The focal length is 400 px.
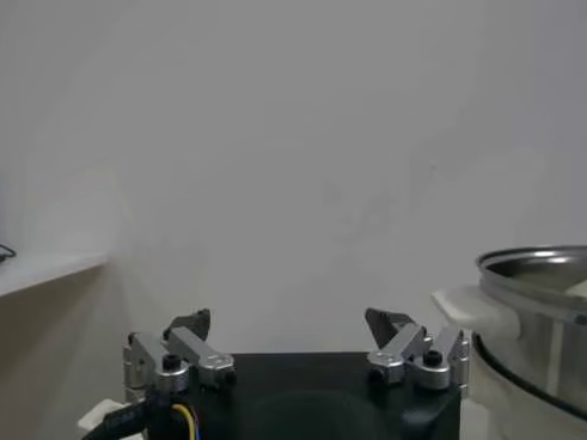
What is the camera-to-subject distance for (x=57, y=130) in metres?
0.652

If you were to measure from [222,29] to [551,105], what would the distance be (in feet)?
1.653

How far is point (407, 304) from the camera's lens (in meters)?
0.623

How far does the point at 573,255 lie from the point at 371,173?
0.917 feet

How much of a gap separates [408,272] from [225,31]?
1.555 feet

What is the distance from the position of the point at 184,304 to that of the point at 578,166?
0.634 meters

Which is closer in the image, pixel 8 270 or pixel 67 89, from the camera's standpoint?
pixel 8 270

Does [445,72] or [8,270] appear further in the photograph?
[445,72]

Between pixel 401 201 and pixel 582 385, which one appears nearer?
pixel 582 385

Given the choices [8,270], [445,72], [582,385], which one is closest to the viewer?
[582,385]

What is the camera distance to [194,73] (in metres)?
0.630

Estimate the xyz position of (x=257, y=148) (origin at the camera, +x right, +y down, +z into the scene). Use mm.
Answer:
(-58, -113, 627)

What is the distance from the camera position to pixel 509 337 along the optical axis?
28.0cm

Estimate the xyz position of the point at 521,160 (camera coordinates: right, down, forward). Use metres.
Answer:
(0.333, -0.086, 0.600)

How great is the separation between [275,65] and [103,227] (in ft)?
1.291

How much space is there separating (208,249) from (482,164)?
0.440m

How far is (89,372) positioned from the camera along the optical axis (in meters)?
0.671

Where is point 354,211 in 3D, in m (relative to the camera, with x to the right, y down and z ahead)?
(0.093, -0.014, 0.621)

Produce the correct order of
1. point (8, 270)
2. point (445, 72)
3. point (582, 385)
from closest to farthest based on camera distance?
point (582, 385) < point (8, 270) < point (445, 72)

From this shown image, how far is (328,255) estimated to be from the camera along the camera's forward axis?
0.628 m

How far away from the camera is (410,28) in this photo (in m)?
0.602

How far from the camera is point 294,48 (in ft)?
2.021

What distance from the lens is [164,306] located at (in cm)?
65.3
